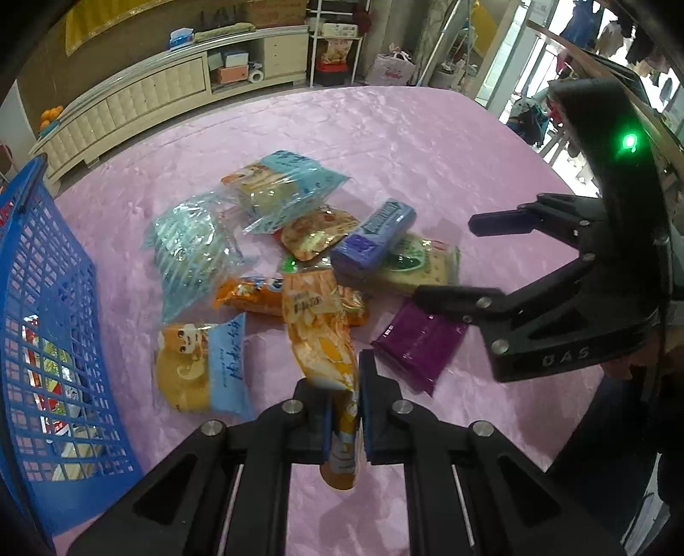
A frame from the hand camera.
> Is the orange chip bag near (321, 342) located more distant from the camera compared to the pink tabletop near (427, 141)? Return JSON.
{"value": false}
> Need depth of the spot at pixel (461, 338) from the camera. Report lengths in mm. Return JSON.
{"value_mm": 174}
> At what distance from the camera does the spot at pixel (441, 170) appear, in mm? Return JSON.
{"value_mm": 274}
> What's the straight distance from the orange chip bag near (321, 342) over to the pink tabletop near (427, 141), in mm? Return JSON.
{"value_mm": 325}
> Along the viewing direction, how far away is the spot at pixel (362, 216), in mm? Return JSON.
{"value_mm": 221}
> how far away is the spot at pixel (321, 397) from the camera in this shot
Report lengths in mm. Return JSON.
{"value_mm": 82}
